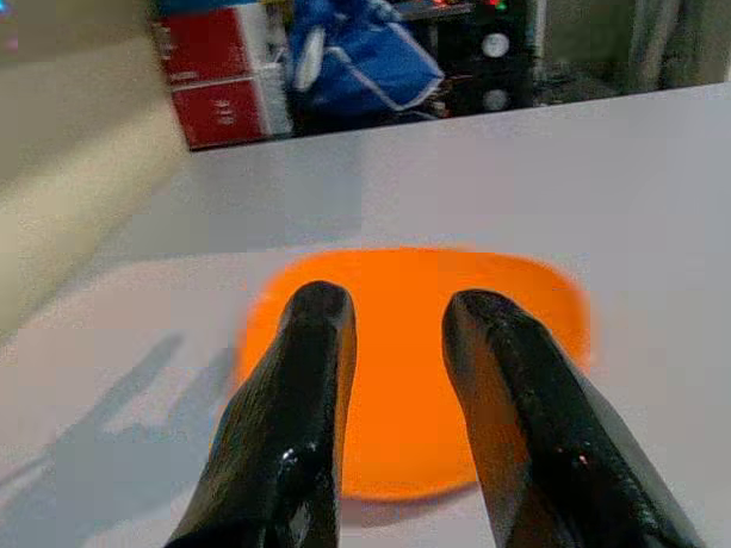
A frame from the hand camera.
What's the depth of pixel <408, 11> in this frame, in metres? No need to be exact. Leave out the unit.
1.02
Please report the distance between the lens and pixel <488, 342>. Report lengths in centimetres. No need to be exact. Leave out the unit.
8
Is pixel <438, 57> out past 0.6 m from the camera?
yep
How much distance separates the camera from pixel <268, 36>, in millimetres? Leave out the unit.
874
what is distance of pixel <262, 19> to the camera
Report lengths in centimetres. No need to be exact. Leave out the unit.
85
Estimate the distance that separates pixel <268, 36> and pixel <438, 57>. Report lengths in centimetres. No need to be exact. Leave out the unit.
36
